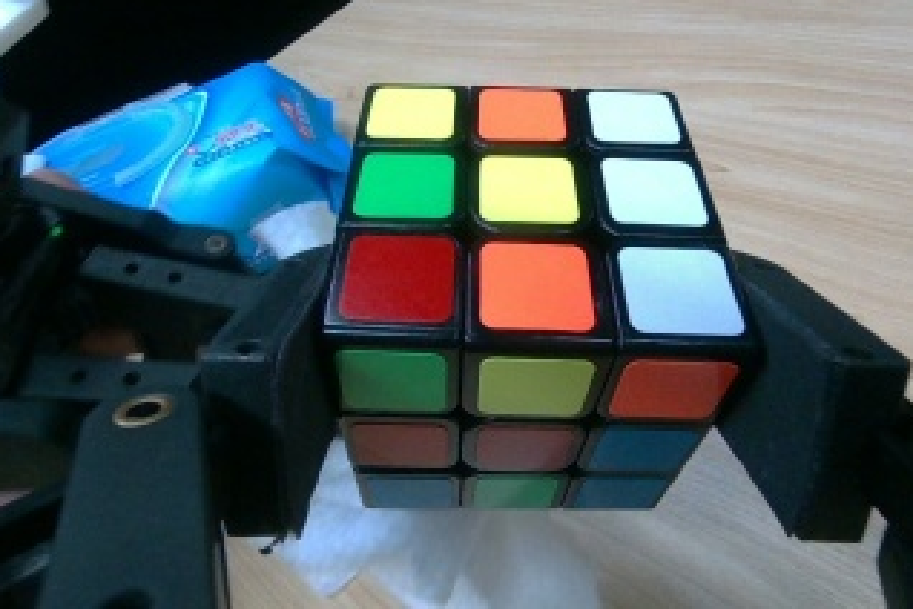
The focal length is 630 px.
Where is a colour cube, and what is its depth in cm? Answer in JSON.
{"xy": [541, 337], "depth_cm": 7.6}
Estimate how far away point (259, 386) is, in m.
0.065
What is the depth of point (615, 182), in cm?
9.2
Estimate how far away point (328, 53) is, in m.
0.516
